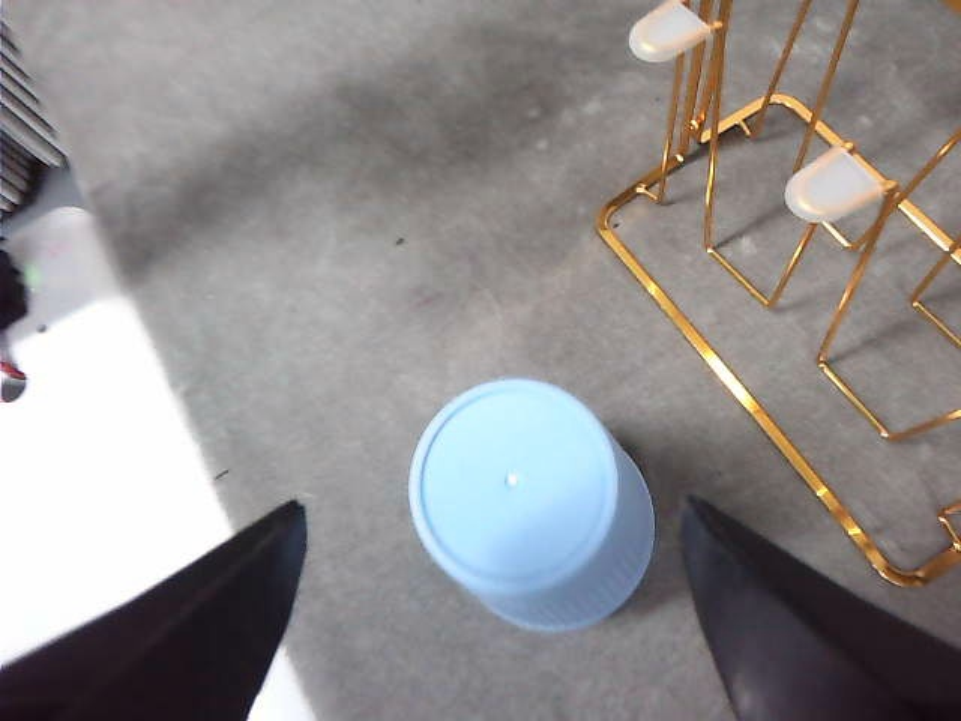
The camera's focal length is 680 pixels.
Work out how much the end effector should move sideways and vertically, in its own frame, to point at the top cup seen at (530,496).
0.4 in to the right, then 1.0 in down
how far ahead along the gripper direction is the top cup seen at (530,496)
1.9 in
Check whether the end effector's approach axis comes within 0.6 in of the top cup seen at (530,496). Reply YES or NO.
NO
